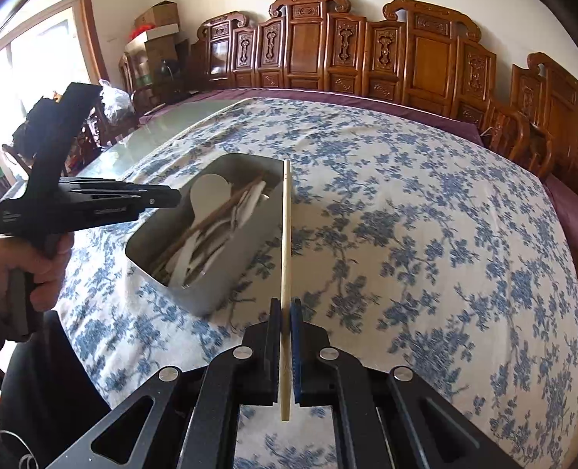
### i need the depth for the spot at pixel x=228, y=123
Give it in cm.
Roughly 57.6 centimeters from the viewpoint.

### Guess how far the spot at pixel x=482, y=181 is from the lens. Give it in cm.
The depth is 34.4 centimeters.

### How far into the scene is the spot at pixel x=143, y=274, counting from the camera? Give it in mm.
Roughly 203 millimeters from the viewpoint.

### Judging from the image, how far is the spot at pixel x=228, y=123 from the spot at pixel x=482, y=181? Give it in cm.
Approximately 62.0 centimeters.

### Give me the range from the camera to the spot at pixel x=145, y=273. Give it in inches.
Estimated at 7.7 inches.

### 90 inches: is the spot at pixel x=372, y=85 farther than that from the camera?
no

